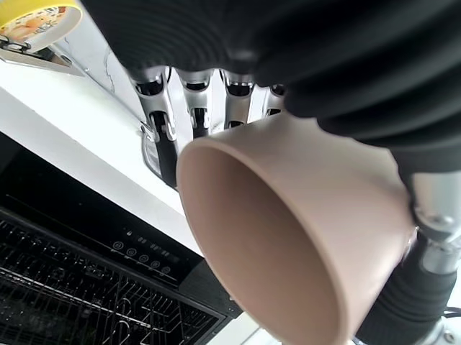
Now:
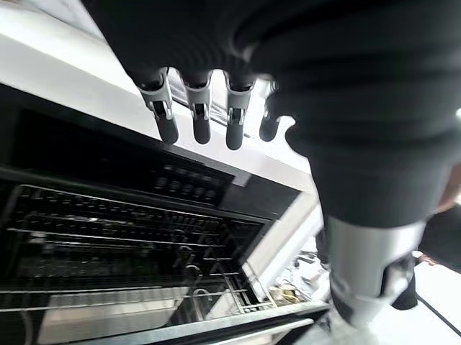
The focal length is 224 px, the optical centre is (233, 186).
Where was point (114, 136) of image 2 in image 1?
[86, 194]
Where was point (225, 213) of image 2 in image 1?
[178, 297]
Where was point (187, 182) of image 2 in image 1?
[145, 253]
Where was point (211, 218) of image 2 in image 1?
[160, 297]
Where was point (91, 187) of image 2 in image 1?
[46, 234]
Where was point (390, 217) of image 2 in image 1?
on the gripper
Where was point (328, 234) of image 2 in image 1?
on the gripper
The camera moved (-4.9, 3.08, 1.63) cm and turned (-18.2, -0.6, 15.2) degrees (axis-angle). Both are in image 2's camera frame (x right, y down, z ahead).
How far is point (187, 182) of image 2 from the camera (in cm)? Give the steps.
Same point in image 1: (145, 253)
Lens distortion: small
With the camera's turn undone = (145, 253) rotated by (18.2, 0.6, -15.2) degrees = (163, 200)
Parallax in x = 163 - 187 = -24 px
Pixels from centre = 163 - 233 = -70 px
Depth = (focal length · move right - pixels from centre · move ahead) / parallax = (224 · (-4.9) - (-70) · 1.63) / (-24) = (-1097.6 - (-114.1)) / (-24) = -983.5 / (-24) = 41.0 cm
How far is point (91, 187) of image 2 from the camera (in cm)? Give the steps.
Same point in image 1: (46, 234)
Lens distortion: small
With the camera's turn undone = (46, 234) rotated by (18.2, 0.6, -15.2) degrees = (68, 207)
Parallax in x = 68 - 91 = -23 px
Pixels from centre = 68 - 233 = -165 px
Depth = (focal length · move right - pixels from centre · move ahead) / parallax = (224 · (-4.9) - (-165) · 1.63) / (-23) = (-1097.6 - (-268.95)) / (-23) = -828.65 / (-23) = 36.0 cm
